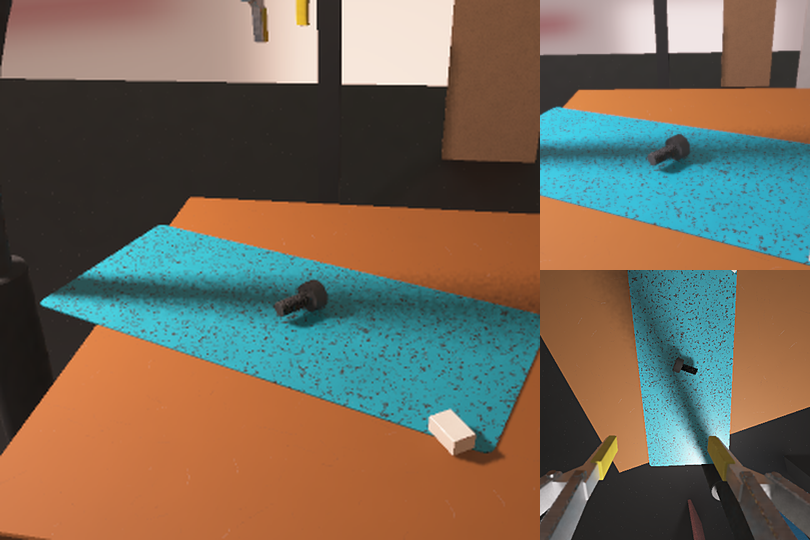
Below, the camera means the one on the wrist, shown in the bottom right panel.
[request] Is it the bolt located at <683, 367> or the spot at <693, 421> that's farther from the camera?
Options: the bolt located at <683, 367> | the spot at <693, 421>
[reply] the spot at <693, 421>
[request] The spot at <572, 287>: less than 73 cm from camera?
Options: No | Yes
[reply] Yes
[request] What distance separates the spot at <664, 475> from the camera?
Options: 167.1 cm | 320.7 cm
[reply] 167.1 cm
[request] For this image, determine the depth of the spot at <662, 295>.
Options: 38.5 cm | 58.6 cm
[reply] 38.5 cm
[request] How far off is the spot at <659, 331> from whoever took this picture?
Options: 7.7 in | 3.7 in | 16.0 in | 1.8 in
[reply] 16.0 in
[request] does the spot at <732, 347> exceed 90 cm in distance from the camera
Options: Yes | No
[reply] No
